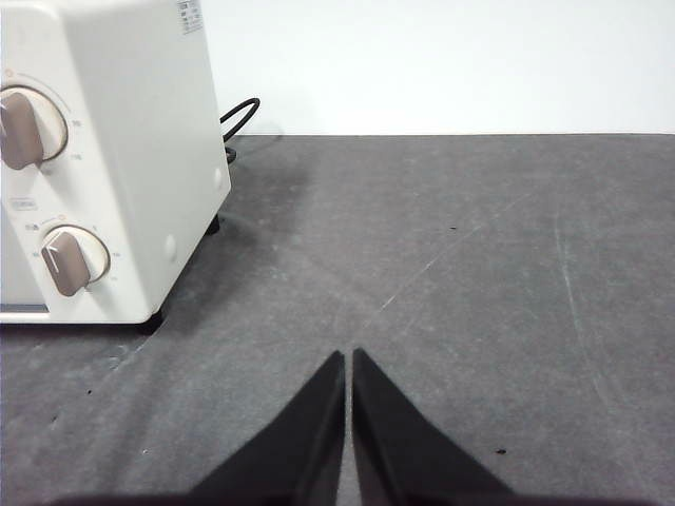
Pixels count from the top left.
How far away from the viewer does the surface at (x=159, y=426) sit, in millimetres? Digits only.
266
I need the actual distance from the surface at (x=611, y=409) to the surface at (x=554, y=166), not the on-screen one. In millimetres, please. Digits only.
385
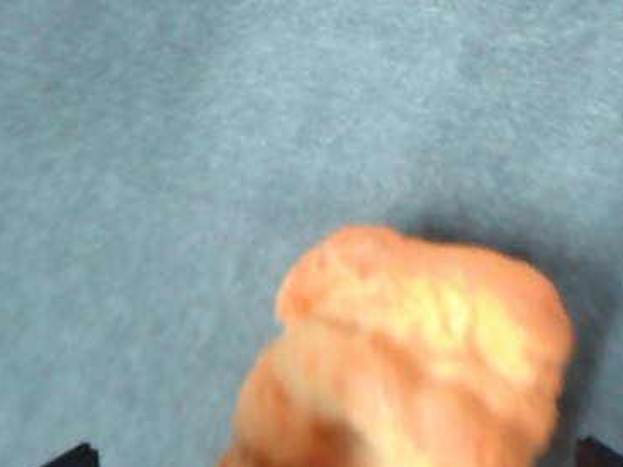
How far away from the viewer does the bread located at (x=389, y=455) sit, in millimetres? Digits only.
125
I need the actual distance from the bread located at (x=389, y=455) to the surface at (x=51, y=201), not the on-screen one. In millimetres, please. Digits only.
117
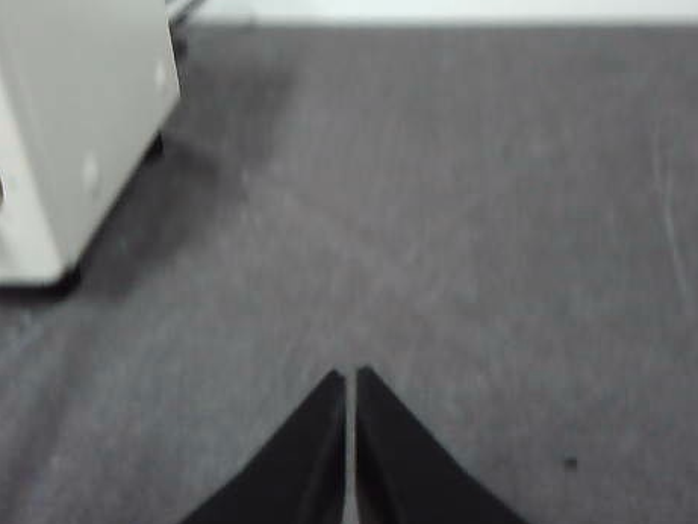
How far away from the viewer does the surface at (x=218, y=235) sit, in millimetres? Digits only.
372
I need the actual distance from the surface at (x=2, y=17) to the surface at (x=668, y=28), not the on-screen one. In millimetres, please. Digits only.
600
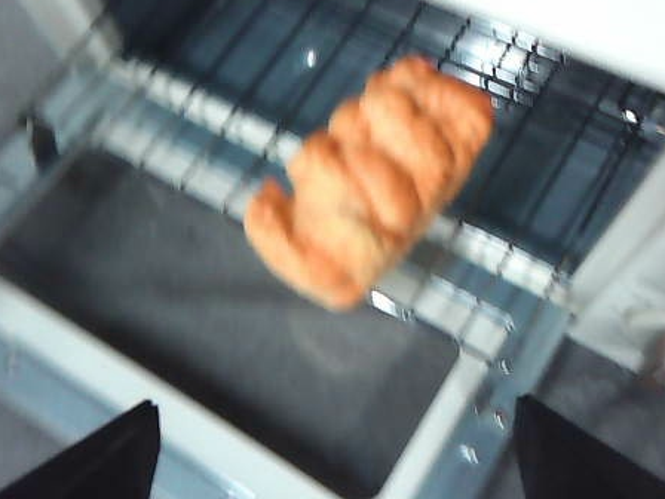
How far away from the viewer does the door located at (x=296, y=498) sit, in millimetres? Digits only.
282
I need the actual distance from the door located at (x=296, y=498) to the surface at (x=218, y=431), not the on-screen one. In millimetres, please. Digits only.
45
